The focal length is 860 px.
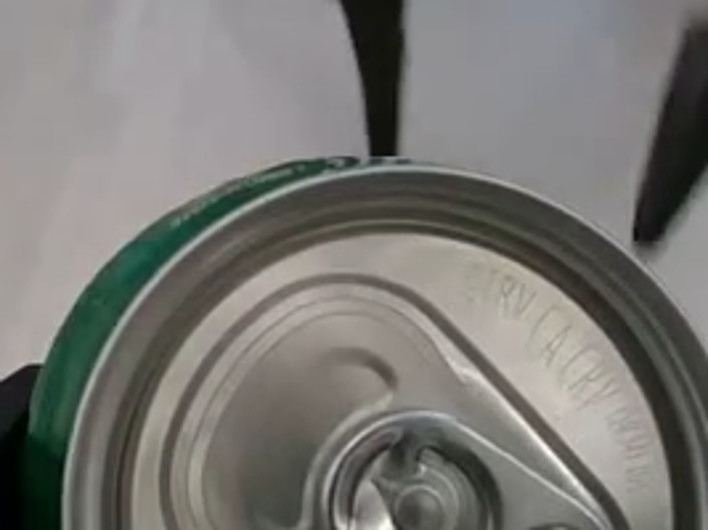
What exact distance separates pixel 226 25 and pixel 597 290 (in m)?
0.344

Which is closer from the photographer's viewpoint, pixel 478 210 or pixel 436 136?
pixel 478 210

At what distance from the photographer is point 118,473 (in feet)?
0.233

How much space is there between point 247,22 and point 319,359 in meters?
0.347

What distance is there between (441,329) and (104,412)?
0.102 ft

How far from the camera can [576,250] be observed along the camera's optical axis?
3.28 inches

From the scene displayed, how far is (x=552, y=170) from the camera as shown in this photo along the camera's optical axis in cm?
39.7

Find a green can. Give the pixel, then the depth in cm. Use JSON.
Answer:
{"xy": [399, 491], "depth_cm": 7.6}

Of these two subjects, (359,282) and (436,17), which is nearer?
(359,282)

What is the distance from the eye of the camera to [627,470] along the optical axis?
8.2 centimetres

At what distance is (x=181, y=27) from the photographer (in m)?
0.394

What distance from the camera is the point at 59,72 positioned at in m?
0.379

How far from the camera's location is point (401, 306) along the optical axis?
81 millimetres

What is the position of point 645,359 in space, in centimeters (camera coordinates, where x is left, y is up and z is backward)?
(-2.6, -0.9, -8.4)

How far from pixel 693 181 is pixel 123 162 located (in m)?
0.228

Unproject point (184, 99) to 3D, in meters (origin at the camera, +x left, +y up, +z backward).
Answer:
(0.078, 0.075, -0.383)

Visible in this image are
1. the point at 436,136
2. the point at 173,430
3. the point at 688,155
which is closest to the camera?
the point at 173,430

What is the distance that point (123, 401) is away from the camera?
0.236 ft
